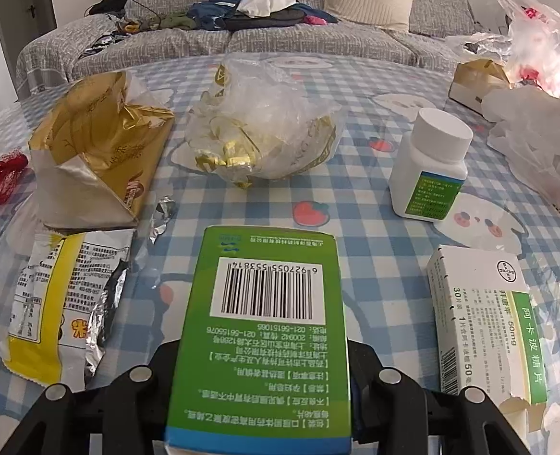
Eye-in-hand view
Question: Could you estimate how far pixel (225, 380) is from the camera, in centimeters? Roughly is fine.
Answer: 7

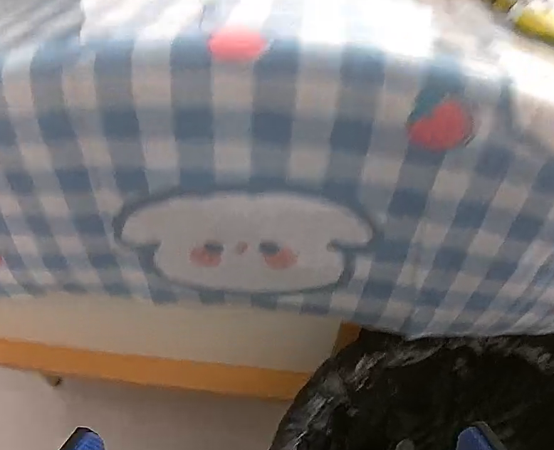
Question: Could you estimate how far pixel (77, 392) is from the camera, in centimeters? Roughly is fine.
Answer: 51

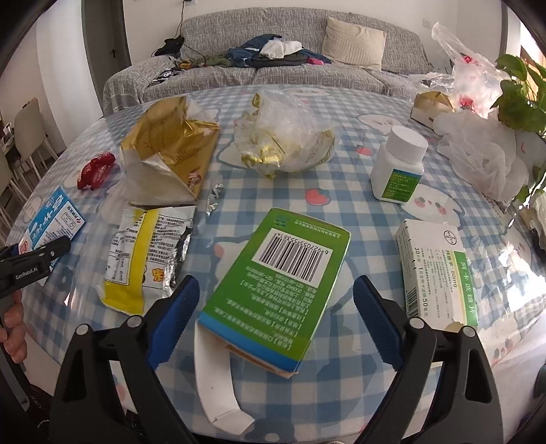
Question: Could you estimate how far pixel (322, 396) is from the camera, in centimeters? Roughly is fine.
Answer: 9

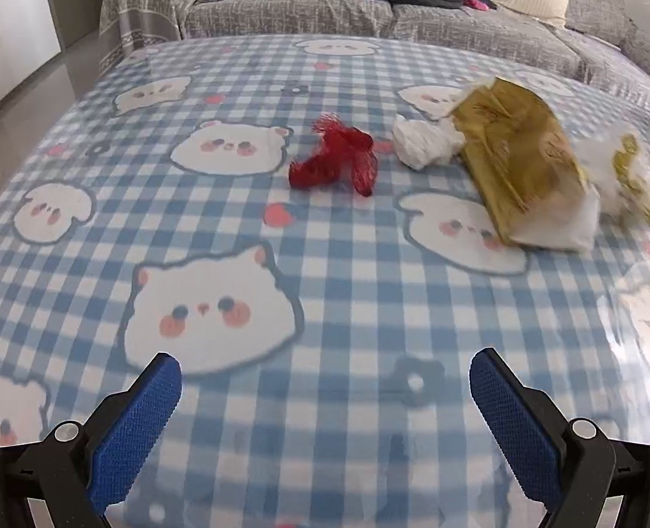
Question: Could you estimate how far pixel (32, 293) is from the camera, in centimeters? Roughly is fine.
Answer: 19

